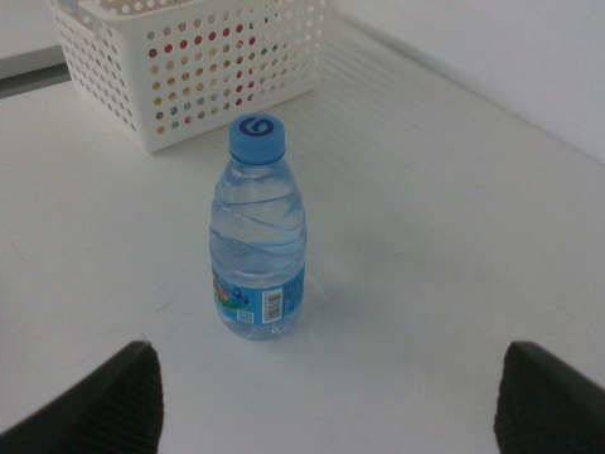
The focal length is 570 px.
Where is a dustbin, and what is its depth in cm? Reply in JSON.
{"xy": [203, 63], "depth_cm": 54.7}
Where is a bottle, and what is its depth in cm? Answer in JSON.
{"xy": [257, 233], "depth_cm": 33.4}
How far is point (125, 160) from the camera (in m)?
0.57
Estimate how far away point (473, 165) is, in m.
0.60
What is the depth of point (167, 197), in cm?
53.4
